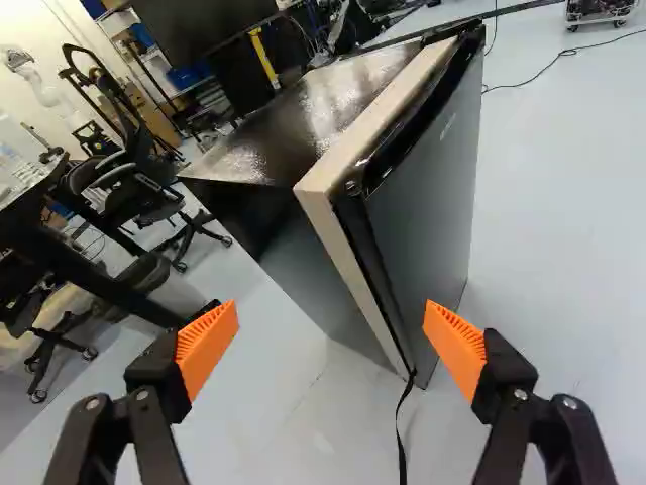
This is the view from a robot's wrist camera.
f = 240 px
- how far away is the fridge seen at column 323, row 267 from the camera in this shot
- Roughly 0.398 metres.
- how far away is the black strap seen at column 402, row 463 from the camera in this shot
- Roughly 0.674 metres.
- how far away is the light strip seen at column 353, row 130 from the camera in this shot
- Roughly 0.296 metres.
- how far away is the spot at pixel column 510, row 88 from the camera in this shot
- Roughly 1.743 metres.
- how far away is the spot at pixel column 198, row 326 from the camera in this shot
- Roughly 0.146 metres.
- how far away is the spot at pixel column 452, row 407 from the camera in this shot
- Roughly 0.719 metres.
